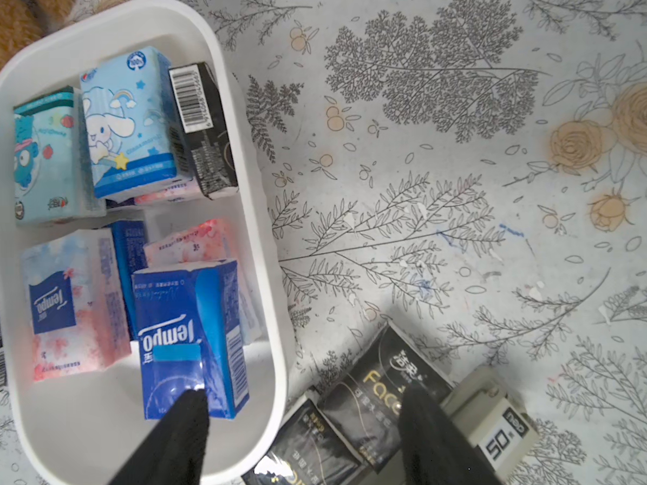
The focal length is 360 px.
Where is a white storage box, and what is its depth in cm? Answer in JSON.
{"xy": [83, 427], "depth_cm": 22.1}
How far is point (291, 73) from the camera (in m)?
0.252
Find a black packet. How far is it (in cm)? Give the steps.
Location: (360, 405)
Edge pixels: (346, 438), (421, 354)
Size in the image = √((421 − 346)² + (438 − 354)²) = 113 px
Real size ≈ 6.2 cm
Distance = focal length × real size / size in the image = 360 × 6.2 / 113 = 19.8 cm
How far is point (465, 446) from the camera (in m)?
0.072
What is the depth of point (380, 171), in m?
0.235
